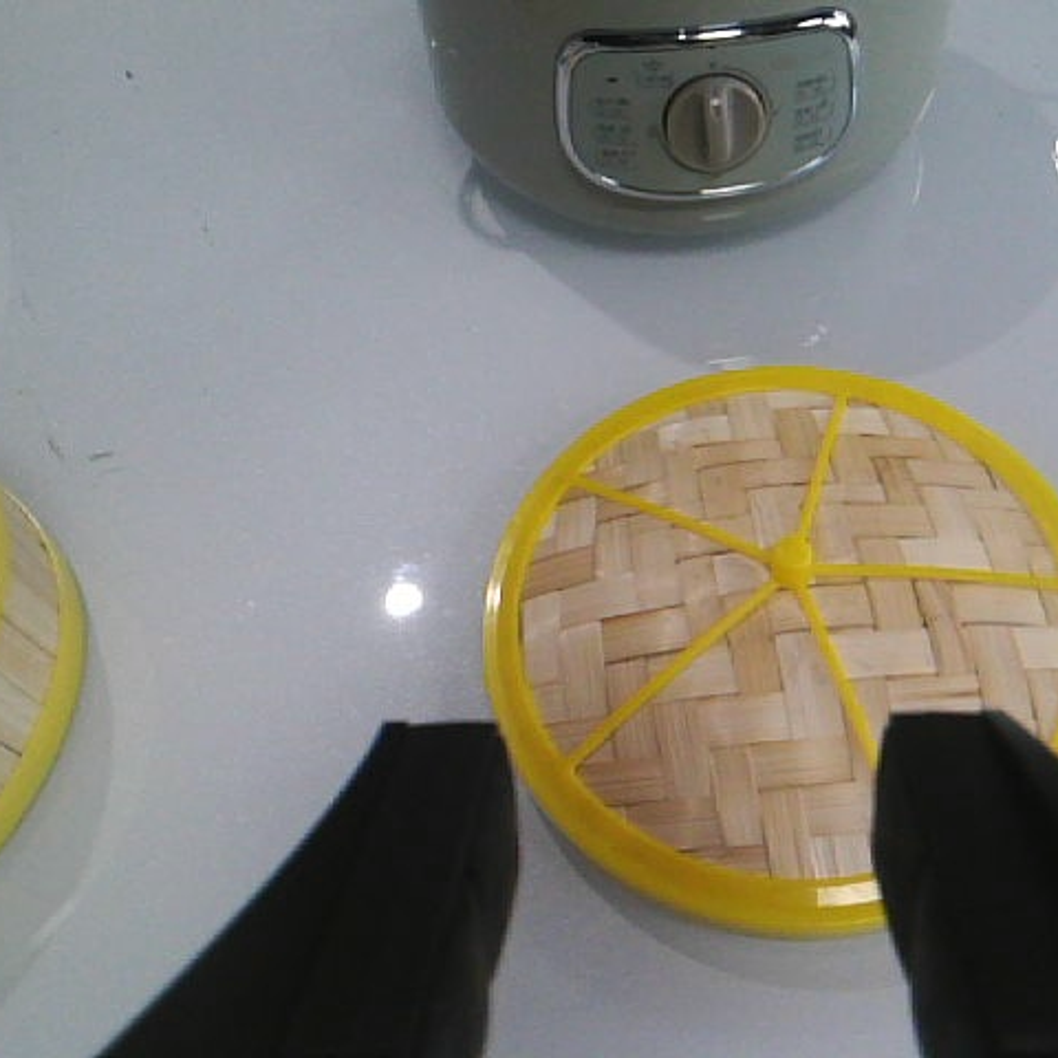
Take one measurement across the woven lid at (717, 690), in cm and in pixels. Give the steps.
True span ≈ 22.1 cm
Edge pixels: (554, 817), (1019, 457)
Span in pixels = √((1019 - 554)² + (817 - 457)²) = 588 px
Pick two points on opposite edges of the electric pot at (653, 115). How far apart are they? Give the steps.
True span ≈ 21.6 cm
Edge pixels: (448, 116), (920, 116)
Span in pixels = 920 - 448 = 472 px
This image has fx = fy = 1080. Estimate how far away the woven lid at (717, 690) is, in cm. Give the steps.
Distance from the camera = focal length · true span / span in pixels = 1080 · 22.1 / 588 = 40.6 cm
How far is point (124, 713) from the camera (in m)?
0.399
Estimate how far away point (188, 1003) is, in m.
0.071
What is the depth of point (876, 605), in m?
0.369
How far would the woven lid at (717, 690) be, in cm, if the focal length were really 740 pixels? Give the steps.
Distance from the camera = focal length · true span / span in pixels = 740 · 22.1 / 588 = 27.8 cm
